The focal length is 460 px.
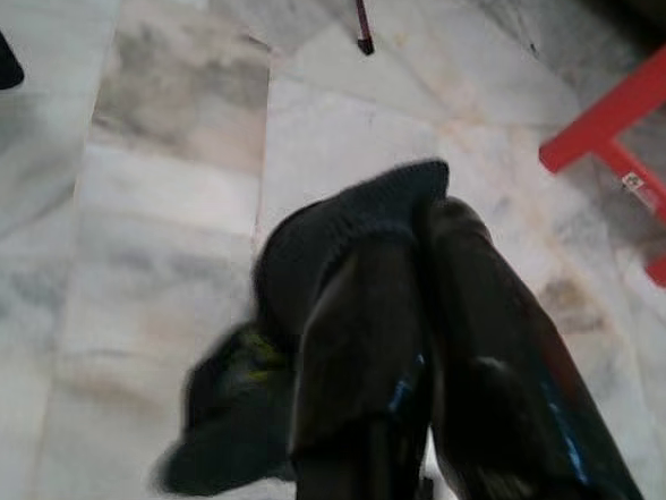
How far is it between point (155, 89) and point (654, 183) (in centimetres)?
87.5

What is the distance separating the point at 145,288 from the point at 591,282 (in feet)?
2.44

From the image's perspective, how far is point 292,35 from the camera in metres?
0.91

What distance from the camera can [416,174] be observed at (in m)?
0.10

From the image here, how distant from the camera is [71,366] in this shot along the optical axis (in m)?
0.67

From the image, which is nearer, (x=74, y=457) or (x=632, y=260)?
(x=74, y=457)

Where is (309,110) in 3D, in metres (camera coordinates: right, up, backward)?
(-0.043, 0.262, -0.857)

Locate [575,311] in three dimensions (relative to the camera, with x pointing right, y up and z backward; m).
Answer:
(0.414, -0.104, -0.778)

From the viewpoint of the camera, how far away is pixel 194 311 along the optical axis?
27.97 inches

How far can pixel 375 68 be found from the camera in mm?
901

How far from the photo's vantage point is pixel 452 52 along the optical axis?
931mm

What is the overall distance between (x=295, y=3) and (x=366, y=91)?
25.4cm

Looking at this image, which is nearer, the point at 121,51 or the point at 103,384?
the point at 103,384

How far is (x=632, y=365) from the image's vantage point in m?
0.76

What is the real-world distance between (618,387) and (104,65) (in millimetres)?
1062

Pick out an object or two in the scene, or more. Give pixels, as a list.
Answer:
- black garment (316,313)

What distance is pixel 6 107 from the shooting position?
81.6 centimetres
